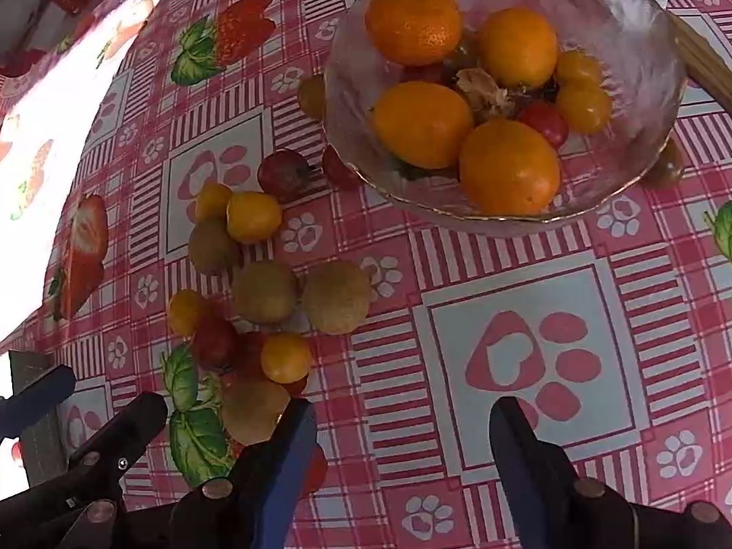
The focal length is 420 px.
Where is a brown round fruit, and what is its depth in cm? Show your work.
Position in the image: (338, 289)
Edges: (336, 260), (336, 334)
Apparent span = 334 − 260 = 74 px
True span ≈ 2.6 cm
Depth = focal length × true span / apparent span = 420 × 2.6 / 74 = 14.8 cm
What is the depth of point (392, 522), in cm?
14.4
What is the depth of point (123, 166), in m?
0.22
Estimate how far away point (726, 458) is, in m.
0.12
